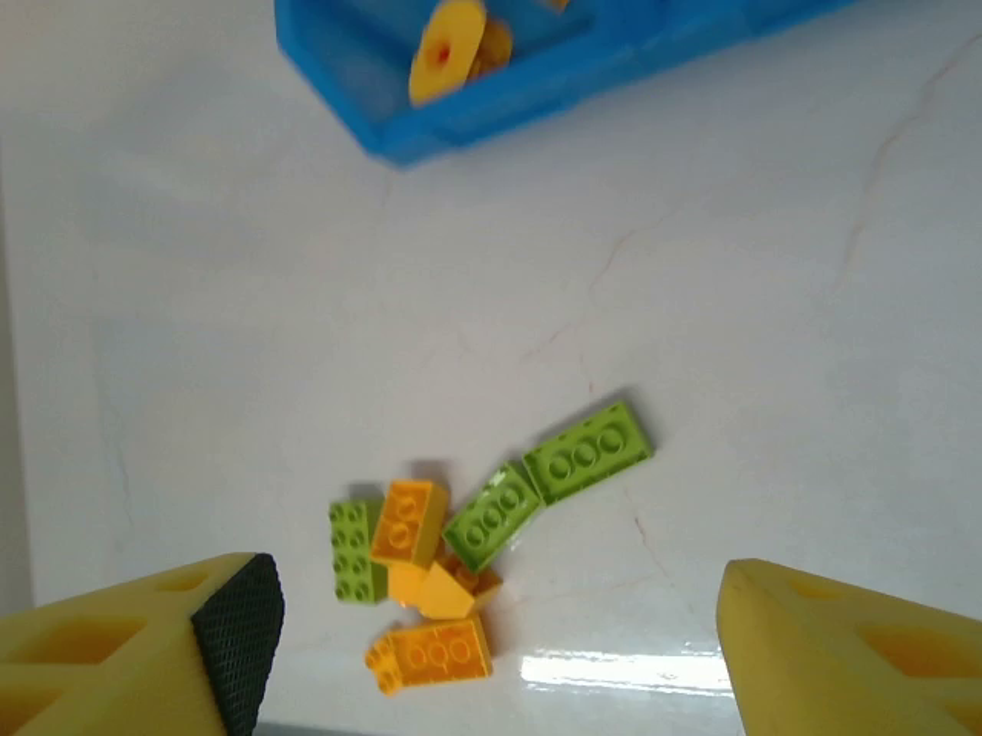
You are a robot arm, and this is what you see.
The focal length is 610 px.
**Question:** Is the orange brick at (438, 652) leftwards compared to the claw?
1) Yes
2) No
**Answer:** 1

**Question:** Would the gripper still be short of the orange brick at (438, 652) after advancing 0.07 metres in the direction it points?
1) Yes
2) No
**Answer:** 1

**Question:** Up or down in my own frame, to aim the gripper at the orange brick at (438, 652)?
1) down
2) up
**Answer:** 1

